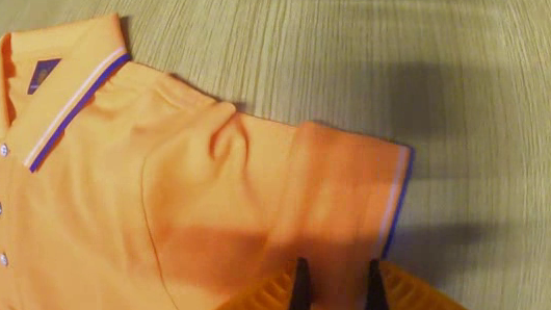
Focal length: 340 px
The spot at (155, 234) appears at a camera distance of 6 in.
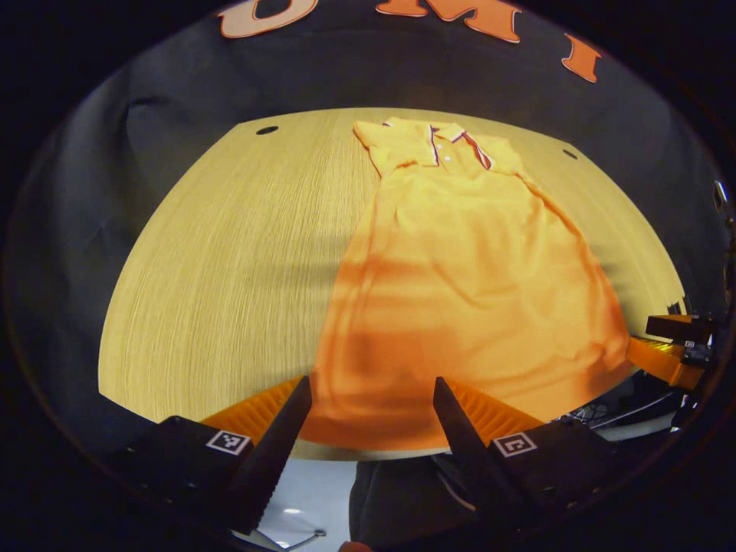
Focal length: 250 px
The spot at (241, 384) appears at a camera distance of 8 in.
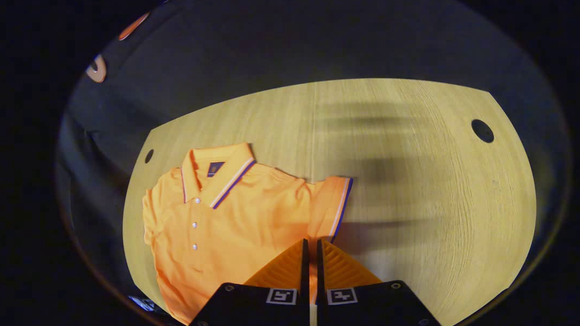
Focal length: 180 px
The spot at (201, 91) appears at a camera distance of 14 in.
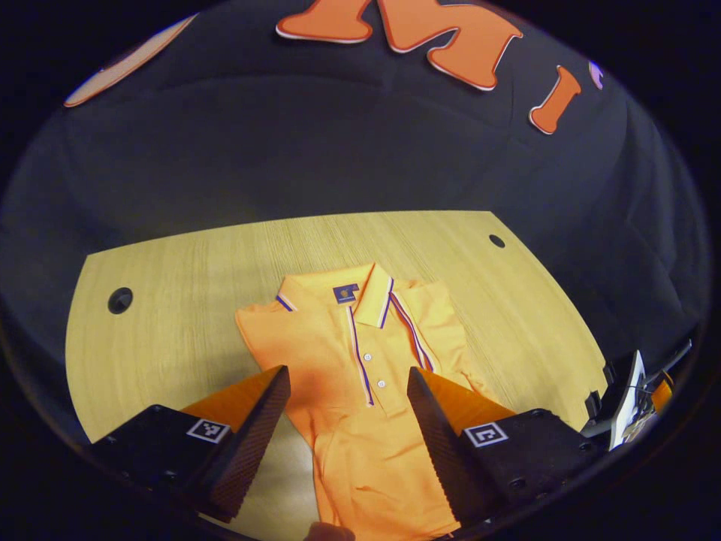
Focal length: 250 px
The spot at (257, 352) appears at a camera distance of 11 in.
